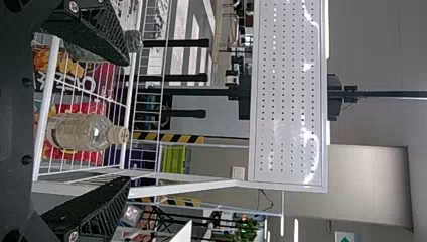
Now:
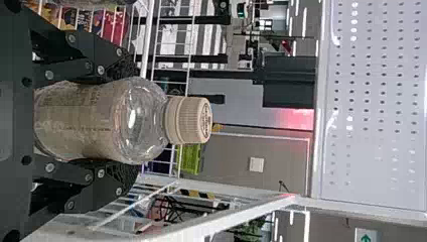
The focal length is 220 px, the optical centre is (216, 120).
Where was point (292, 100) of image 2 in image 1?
hidden
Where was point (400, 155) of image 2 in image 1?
[305, 149]
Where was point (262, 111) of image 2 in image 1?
[239, 123]
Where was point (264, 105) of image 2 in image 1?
[240, 118]
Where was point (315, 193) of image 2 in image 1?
[250, 177]
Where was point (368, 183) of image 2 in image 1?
[285, 168]
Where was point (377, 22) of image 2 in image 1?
[288, 59]
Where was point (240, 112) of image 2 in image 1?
[222, 125]
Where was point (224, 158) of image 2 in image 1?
[208, 168]
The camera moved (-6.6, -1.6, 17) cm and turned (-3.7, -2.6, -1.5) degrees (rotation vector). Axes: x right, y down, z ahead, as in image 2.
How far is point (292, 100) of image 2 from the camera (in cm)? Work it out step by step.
Match in image 1: hidden, so can't triangulate
Depth by eye ≈ 137.6 cm
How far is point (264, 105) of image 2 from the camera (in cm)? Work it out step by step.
Match in image 1: (240, 118)
Lens distortion: small
Without the rotation = (240, 118) rotated by (3.7, 2.6, 1.5) degrees = (250, 104)
Parallax in x = 250 - 264 = -14 px
Pixels from centre = 250 - 216 = 34 px
Depth = (focal length * move right - pixels from centre * move ahead) / parallax = (220 * (-6.6) - 34 * 17) / (-14) = (-1452 - 578) / (-14) = -2030 / (-14) = 145.0 cm
